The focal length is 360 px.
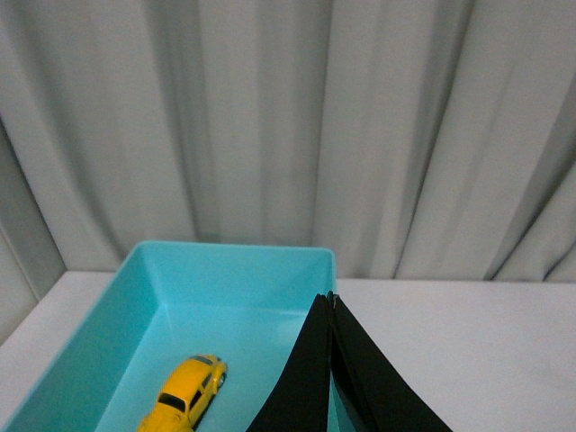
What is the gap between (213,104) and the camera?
386 millimetres

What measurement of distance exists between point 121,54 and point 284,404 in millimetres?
388

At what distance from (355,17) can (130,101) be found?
0.24 metres

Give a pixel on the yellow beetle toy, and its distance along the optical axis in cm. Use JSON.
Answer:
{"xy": [186, 396], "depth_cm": 33.4}

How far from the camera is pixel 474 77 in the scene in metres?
0.35

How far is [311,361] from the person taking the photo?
0.07m

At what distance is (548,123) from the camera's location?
372 millimetres

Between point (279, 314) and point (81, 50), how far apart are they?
37.6cm

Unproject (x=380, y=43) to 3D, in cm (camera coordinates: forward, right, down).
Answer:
(33.7, 8.7, -16.8)

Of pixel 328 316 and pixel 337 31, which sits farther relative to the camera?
pixel 337 31

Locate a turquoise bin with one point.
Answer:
[233,270]

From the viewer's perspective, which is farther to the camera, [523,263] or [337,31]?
[523,263]

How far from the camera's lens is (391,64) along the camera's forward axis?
349 millimetres

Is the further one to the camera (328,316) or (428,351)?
(428,351)

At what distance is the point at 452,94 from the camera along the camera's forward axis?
0.36 m

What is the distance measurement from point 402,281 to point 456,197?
16.1cm

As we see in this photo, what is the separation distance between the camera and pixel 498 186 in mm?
420

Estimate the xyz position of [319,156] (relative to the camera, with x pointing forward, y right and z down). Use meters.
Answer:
(0.411, 0.037, -0.074)

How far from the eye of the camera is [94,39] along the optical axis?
358mm
